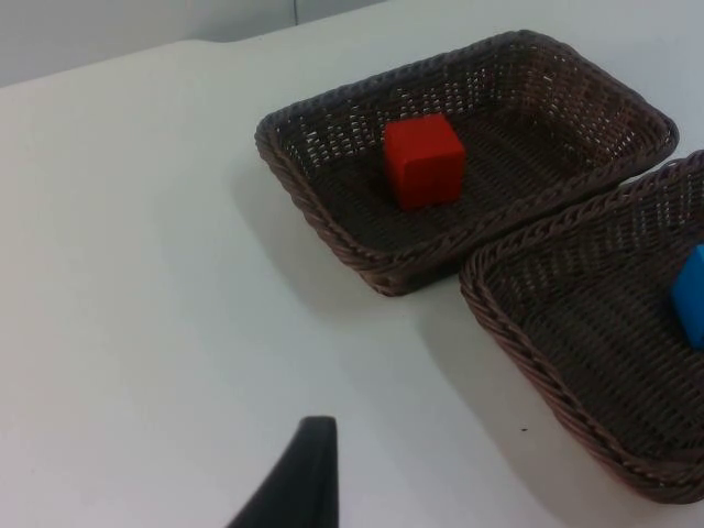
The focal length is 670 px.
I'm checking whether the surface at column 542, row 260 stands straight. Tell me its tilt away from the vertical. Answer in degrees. about 18°
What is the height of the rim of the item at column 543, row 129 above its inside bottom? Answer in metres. about 0.06 m
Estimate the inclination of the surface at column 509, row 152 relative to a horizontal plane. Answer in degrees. about 1°
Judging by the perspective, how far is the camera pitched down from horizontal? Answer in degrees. about 48°
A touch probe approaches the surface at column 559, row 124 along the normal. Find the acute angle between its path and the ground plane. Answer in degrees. about 28°
